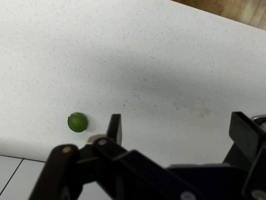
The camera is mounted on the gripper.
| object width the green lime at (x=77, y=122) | 6.4 cm |
